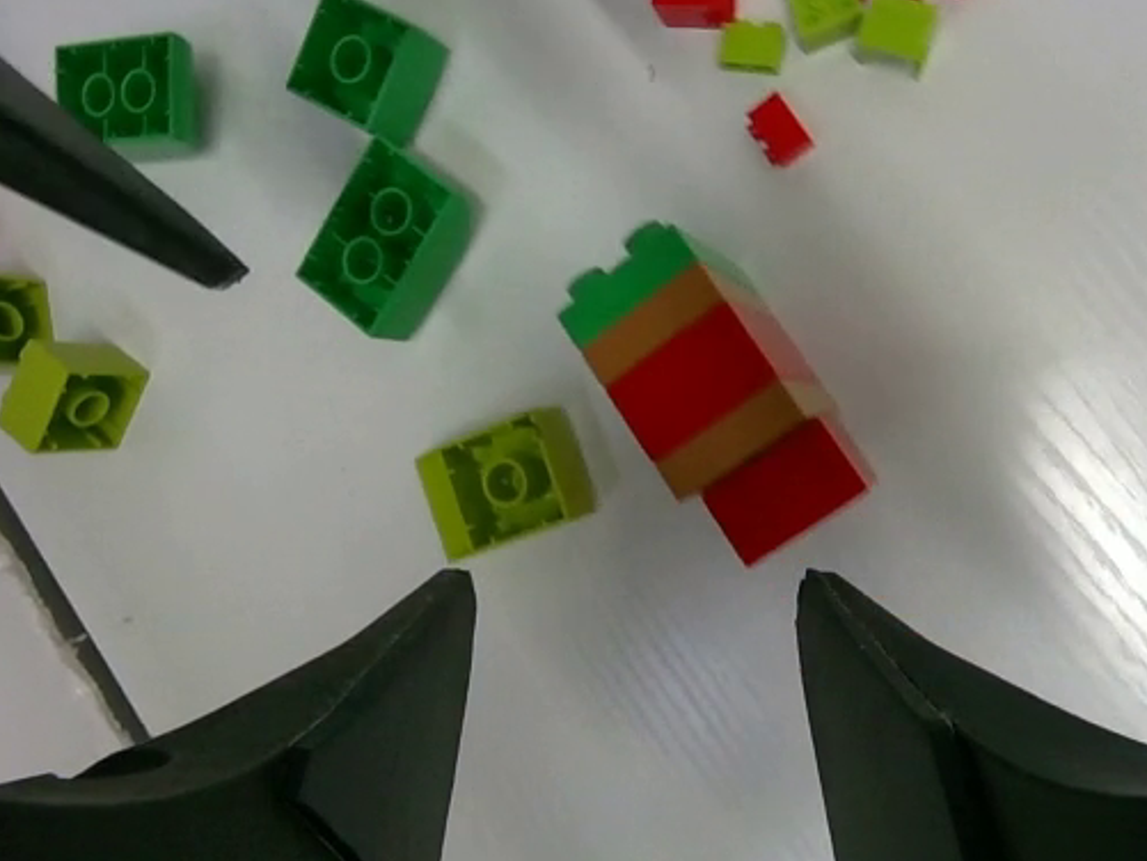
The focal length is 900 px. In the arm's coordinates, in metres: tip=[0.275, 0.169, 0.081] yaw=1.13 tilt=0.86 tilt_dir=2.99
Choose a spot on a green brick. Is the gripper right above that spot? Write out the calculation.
Green brick: at (500, 484)
Where the gripper would land: (754, 524)
Error right in the picture: about -0.068 m
Error up in the picture: about 0.011 m
Picture right, in the arm's axes = (cos(yaw), sin(yaw)) = (cos(1.13), sin(1.13)) = (0.427, 0.904)
Picture up, in the arm's axes = (-sin(yaw), cos(yaw)) = (-0.904, 0.427)
Move = error right * picture right + error up * picture up = -0.068 * (0.427, 0.904) + 0.011 * (-0.904, 0.427) = (-0.039, -0.057) m
New position = tip + move = (0.275, 0.169) + (-0.039, -0.057) = (0.236, 0.112) m
Length of the move = sqrt((-0.039)^2 + (-0.057)^2) = 0.069 m
Lined up (within 0.02 m)? 0.069 >= 0.02, so no
